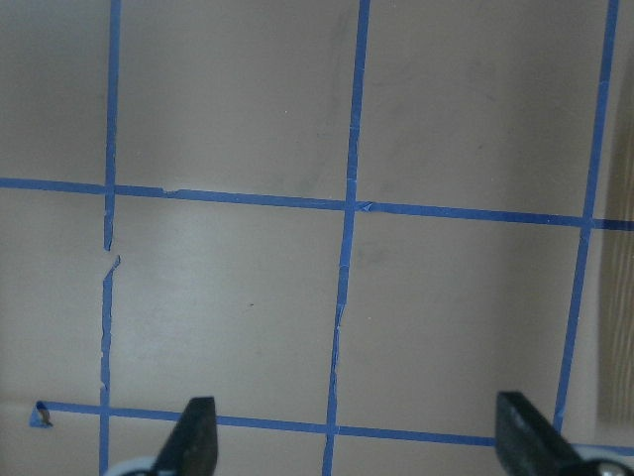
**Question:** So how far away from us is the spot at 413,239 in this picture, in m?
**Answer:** Looks like 0.464 m.

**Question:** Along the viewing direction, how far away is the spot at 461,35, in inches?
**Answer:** 17.3 in or so.

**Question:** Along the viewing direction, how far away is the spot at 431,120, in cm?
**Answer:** I'd say 44.9 cm.

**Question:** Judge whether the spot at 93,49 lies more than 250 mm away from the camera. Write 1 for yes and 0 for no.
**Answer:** 1

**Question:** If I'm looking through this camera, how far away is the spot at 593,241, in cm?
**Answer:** It's roughly 45.9 cm from the lens.

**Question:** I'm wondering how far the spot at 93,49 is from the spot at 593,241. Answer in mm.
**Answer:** ~533 mm

